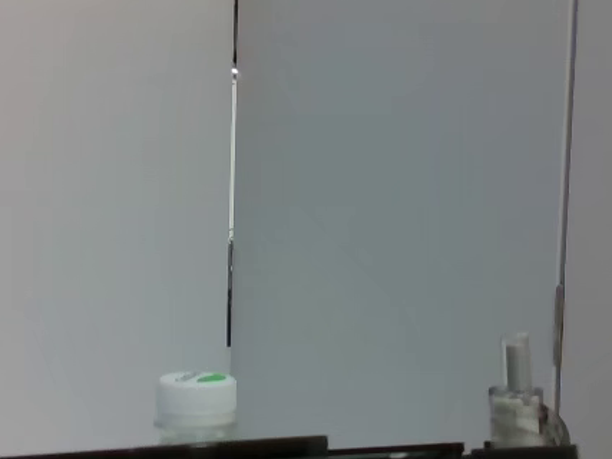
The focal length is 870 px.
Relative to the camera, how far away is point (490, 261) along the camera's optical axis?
56.3 cm

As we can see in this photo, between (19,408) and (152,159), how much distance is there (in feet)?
0.809

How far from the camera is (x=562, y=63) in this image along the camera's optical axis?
0.519 metres

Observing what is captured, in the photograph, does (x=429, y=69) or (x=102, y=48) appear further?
(x=102, y=48)

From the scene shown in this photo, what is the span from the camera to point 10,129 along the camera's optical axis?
0.723 m

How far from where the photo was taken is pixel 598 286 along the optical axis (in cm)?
49.6

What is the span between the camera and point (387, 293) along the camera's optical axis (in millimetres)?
650

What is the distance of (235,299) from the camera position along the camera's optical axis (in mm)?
841

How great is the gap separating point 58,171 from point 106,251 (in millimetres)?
82

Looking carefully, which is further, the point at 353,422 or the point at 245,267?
the point at 245,267

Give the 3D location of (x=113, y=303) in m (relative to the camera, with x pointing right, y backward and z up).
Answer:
(-0.173, -0.782, -0.067)

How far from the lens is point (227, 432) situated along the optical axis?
1.112 feet

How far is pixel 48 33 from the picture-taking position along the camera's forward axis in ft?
2.414

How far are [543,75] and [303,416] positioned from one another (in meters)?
0.362

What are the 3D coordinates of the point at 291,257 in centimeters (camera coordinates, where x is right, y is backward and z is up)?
(-1.3, -75.9, -2.5)

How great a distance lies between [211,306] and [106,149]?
180 millimetres
